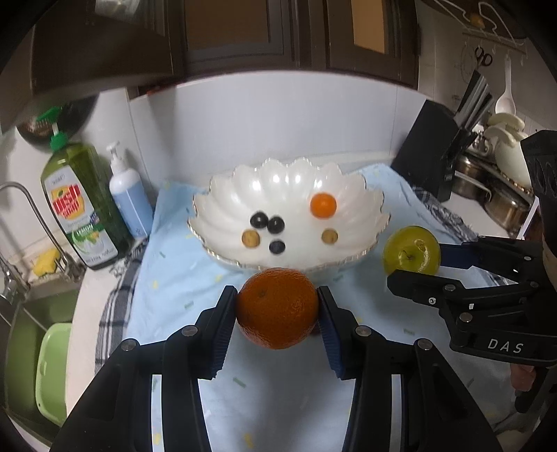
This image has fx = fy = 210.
Prompt: Give me the difference in range between the surface at (421, 173) and the surface at (148, 303), the first being farther. No need to be exact.
Response: 16 cm

Prompt: Roughly how far is the surface at (380, 308) from the surface at (421, 173) in the actual scene? No need to be exact.
Response: 36 cm

Prompt: Relative to the camera, is the surface at (380, 308) nearer than the surface at (210, 359)?
Response: No

Prompt: Do you think the surface at (227, 322) or the surface at (202, 139) is closer to the camera?
Response: The surface at (227, 322)

Prompt: Camera-to-surface at (294, 176) range? No need to be exact.
Response: 40 cm

